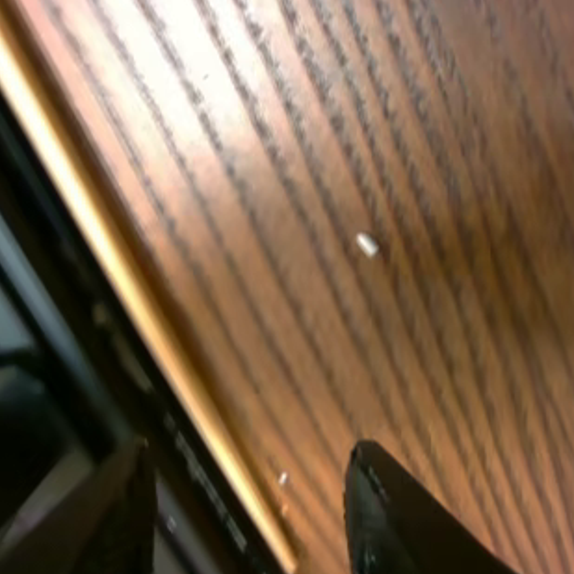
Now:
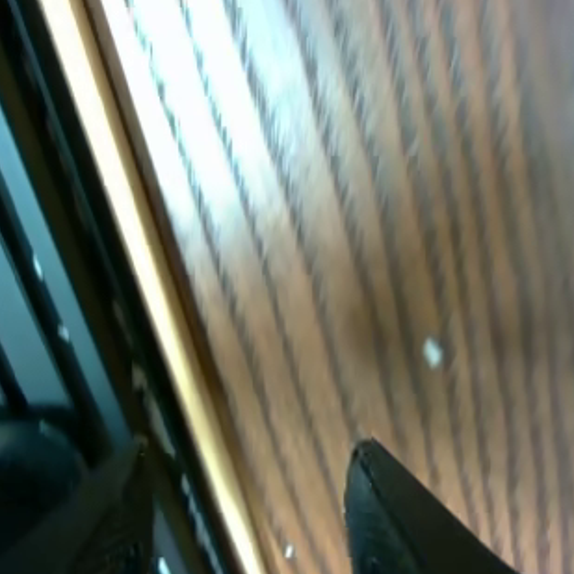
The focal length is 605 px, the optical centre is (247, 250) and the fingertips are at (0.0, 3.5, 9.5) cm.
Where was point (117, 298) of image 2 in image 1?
[63, 240]
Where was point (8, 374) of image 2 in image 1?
out of view
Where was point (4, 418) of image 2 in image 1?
out of view
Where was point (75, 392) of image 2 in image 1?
[37, 335]
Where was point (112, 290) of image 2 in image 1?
[56, 235]
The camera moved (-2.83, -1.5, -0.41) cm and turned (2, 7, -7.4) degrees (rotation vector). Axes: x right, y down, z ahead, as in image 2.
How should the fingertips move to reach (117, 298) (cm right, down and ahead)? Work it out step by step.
Same point in image 1: (63, 240)
Lens distortion: small
Corrected for the turn = (63, 240) rotated by (-2, -7, 7.4) degrees = (-19, 231)
Parallax in x = -19 - 117 = -136 px
Pixels from centre = -19 - 247 = -266 px
Depth = (focal length * move right - pixels from centre * move ahead) / parallax = (605 * (-2.83) - (-266) * (-0.41)) / (-136) = (-1712.15 - 109.06) / (-136) = -1821.21 / (-136) = 13.4 cm
Right of the camera = (x - centre x) * depth / focal length = (117 - 247) * 13.4 / 605 = -2.9 cm
Down from the camera = (y - centre y) * depth / focal length = (298 - 250) * 13.4 / 605 = 1.1 cm
From the fingertips = (right, down, depth) - fingertips = (-2.9, 1.1, 13.4) - (0.0, 3.5, 9.5) = (-2.9, -2.4, 3.9) cm
Between the fingers? no
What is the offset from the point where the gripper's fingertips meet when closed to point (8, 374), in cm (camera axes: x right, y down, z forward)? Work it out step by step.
Same point in image 1: out of view, so can't triangulate
Estimated depth ~ 14.0 cm
Right of the camera = (x - centre x) * depth / focal length = (8 - 247) * 14.0 / 605 = -5.5 cm
Down from the camera = (y - centre y) * depth / focal length = (374 - 250) * 14.0 / 605 = 2.9 cm
From the fingertips = (right, down, depth) - fingertips = (-5.5, 2.9, 14.0) - (0.0, 3.5, 9.5) = (-5.5, -0.6, 4.5) cm
Between the fingers? no
